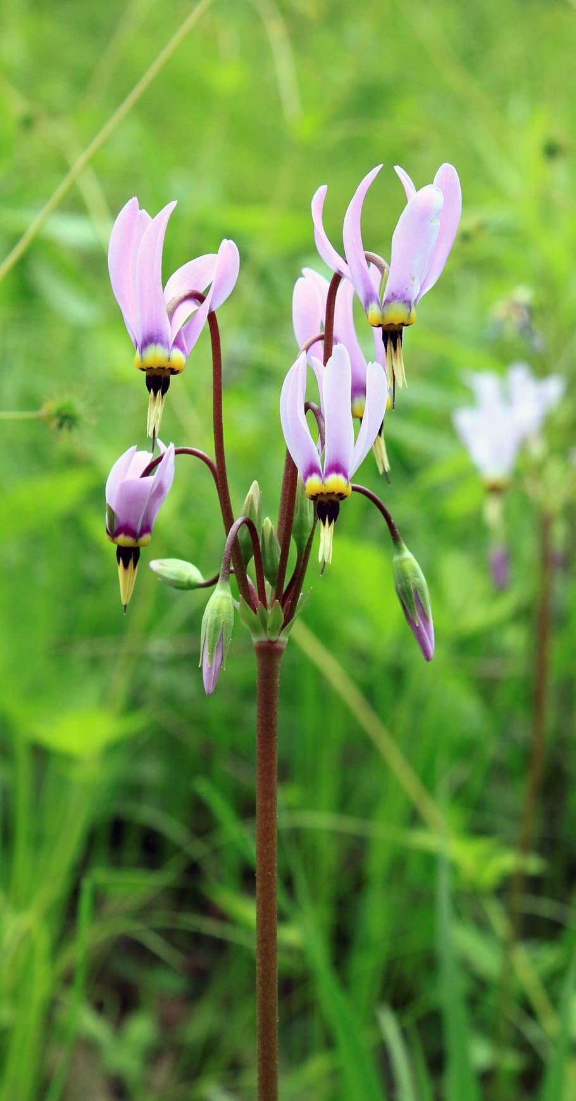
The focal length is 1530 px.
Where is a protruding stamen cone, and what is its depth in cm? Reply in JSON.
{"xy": [126, 571], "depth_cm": 22.5}
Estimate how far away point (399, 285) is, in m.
0.212
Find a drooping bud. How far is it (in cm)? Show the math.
Location: (414, 599)
Edge pixels: (399, 543), (430, 660)
Apparent span = sqrt((430 - 399)^2 + (660 - 543)^2) = 121 px
True span ≈ 1.8 cm
Depth = focal length * true span / apparent span = 1530 * 1.8 / 121 = 22.8 cm
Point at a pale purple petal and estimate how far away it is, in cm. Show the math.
Location: (358, 248)
Edge pixels: (364, 176), (373, 323)
Apparent span = sqrt((373 - 364)^2 + (323 - 176)^2) = 147 px
True span ≈ 2.0 cm
Depth = focal length * true span / apparent span = 1530 * 2.0 / 147 = 20.8 cm
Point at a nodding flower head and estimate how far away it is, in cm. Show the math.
Location: (168, 305)
Edge pixels: (154, 435), (161, 211)
Apparent span = sqrt((161 - 154)^2 + (435 - 211)^2) = 224 px
True span ≈ 3.2 cm
Depth = focal length * true span / apparent span = 1530 * 3.2 / 224 = 21.9 cm
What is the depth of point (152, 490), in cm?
21.8
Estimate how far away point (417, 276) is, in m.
0.212
